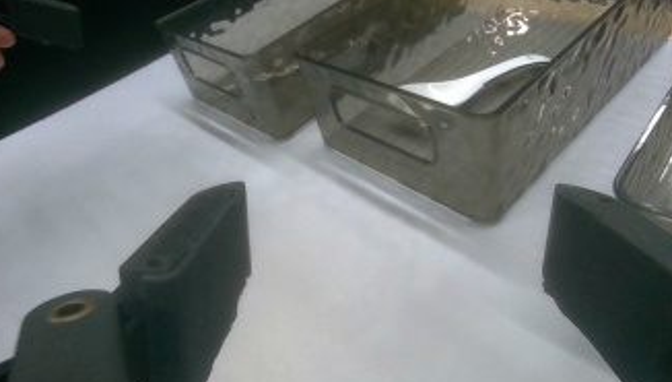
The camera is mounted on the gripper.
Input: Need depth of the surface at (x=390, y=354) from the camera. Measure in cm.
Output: 21.1
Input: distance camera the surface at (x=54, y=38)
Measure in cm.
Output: 28.1
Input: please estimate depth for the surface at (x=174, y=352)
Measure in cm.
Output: 6.3
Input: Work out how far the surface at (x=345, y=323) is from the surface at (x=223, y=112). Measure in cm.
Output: 25.1
